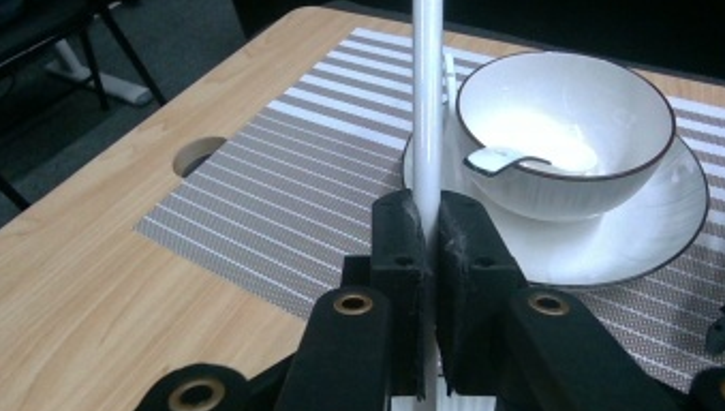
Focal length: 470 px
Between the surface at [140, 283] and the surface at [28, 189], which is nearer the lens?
the surface at [140, 283]

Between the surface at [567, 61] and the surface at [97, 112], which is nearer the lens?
the surface at [567, 61]

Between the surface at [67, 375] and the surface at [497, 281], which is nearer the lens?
the surface at [497, 281]

